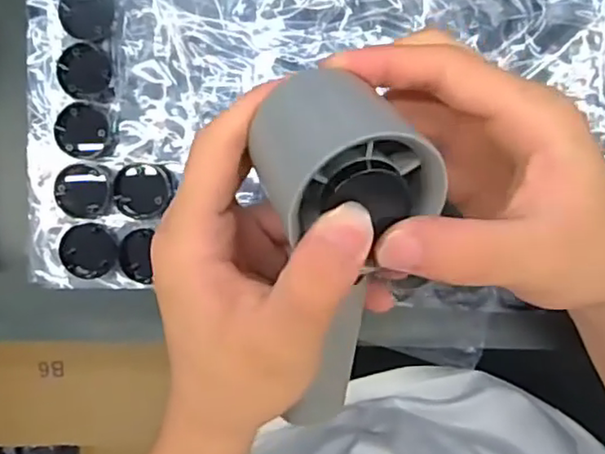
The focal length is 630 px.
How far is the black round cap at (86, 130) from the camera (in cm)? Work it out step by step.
Opposite edges: (53, 130), (110, 130)
Physical span ≈ 3.1 cm
Span in the image = 110 − 53 = 57 px
Distance = focal length × physical span / span in the image = 630 × 3.1 / 57 = 34.3 cm
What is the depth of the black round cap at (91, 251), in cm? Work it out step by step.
Opposite edges: (58, 251), (118, 251)
Physical span ≈ 3.3 cm
Span in the image = 118 − 58 = 60 px
Distance = focal length × physical span / span in the image = 630 × 3.3 / 60 = 34.6 cm
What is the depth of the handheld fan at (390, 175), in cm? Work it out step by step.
Opposite edges: (292, 74), (334, 415)
Physical span ≈ 13.9 cm
Span in the image = √((334 − 292)² + (415 − 74)²) = 344 px
Distance = focal length × physical span / span in the image = 630 × 13.9 / 344 = 25.5 cm
